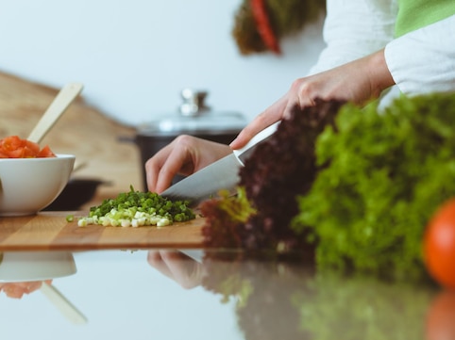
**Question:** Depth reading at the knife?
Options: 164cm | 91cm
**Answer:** 164cm

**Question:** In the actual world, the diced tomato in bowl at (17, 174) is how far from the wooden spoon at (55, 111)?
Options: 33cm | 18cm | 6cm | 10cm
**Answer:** 18cm

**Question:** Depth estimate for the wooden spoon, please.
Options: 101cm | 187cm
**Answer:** 187cm

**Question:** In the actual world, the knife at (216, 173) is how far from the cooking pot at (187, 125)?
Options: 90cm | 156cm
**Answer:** 90cm

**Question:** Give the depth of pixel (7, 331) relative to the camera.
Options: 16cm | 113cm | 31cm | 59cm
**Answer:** 113cm

